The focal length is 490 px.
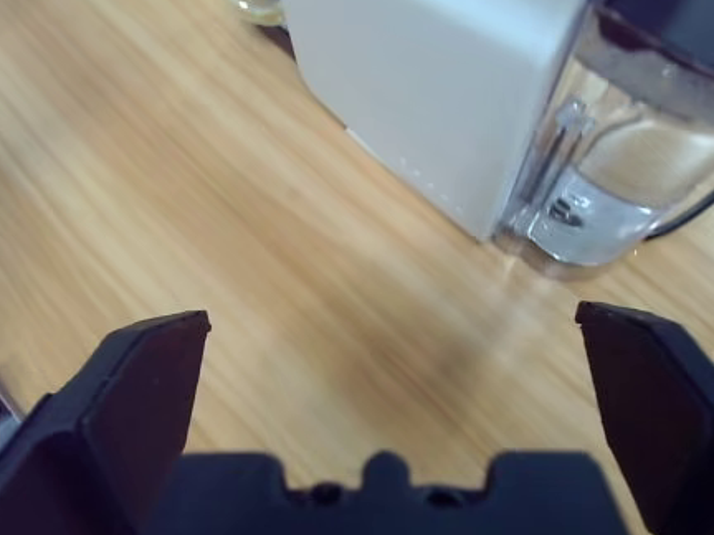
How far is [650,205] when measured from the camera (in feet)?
0.72

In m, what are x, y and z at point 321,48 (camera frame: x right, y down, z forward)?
(-0.020, -0.123, 0.301)

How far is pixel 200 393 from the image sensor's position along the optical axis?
0.29 meters

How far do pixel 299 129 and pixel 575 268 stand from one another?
20.5 centimetres

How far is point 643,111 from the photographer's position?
17.5cm

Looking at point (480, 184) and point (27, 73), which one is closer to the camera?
point (480, 184)

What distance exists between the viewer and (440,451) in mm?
261

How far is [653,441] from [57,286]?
1.126ft

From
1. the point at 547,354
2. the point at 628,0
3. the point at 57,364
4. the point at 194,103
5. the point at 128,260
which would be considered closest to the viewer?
the point at 628,0

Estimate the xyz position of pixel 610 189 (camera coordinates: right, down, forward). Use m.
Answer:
(0.112, -0.035, 0.218)

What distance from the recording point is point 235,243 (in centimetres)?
32.5

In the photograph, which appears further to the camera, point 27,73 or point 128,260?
point 27,73

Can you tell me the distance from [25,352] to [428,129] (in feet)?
0.90

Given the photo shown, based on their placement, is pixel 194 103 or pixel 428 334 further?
pixel 194 103

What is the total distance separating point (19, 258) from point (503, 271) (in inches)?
12.27

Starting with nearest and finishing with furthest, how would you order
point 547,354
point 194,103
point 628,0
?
point 628,0 < point 547,354 < point 194,103

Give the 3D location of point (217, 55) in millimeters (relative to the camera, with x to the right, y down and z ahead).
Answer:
(-101, -153, 390)

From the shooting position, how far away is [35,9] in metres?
0.43

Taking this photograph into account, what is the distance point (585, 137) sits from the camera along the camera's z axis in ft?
0.67

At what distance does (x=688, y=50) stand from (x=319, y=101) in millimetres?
244

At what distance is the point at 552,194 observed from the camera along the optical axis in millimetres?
241

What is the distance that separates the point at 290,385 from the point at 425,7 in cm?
19.8

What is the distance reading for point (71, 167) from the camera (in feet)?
1.18
